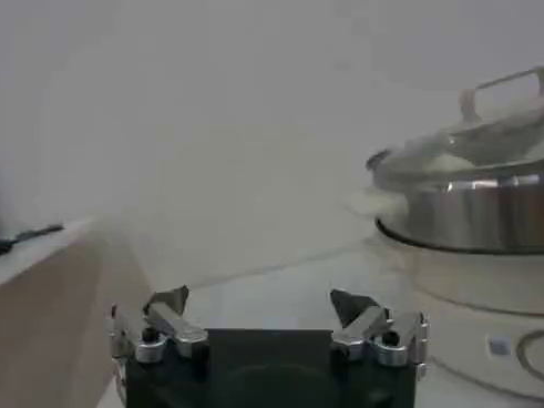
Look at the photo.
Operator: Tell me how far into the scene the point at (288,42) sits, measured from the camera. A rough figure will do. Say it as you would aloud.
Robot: sixty-seven centimetres
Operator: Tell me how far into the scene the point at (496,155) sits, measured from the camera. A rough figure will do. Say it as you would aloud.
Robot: fifty-one centimetres
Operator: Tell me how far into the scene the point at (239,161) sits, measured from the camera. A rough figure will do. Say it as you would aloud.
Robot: seventy-two centimetres
